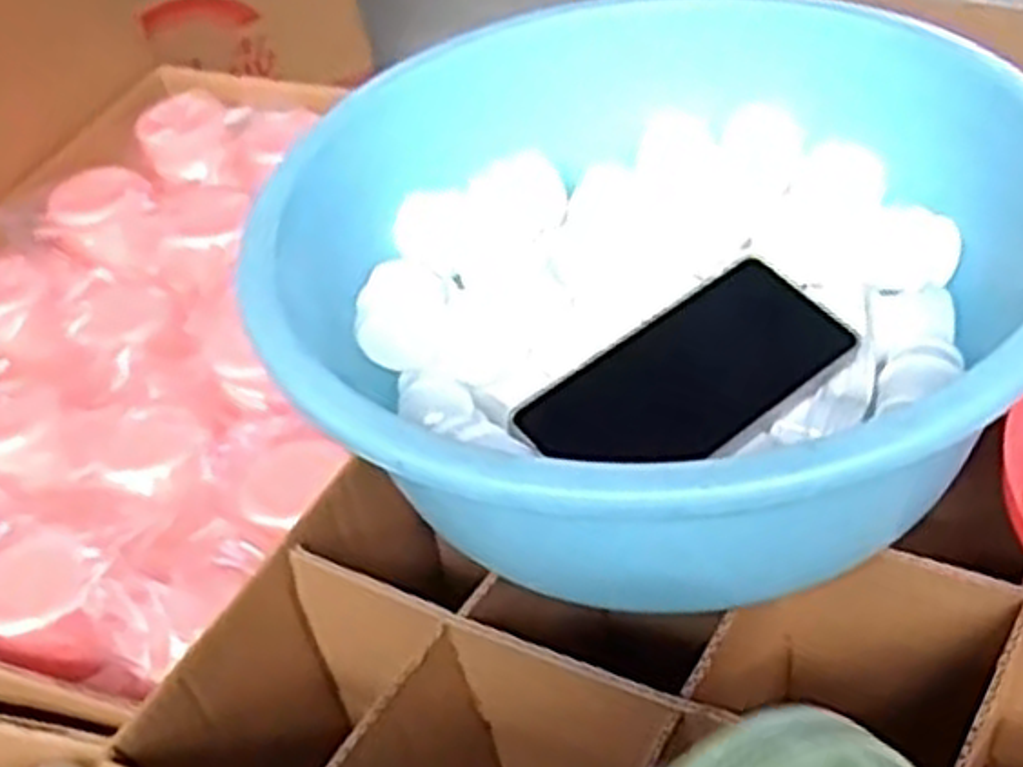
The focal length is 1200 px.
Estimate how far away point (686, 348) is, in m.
0.54
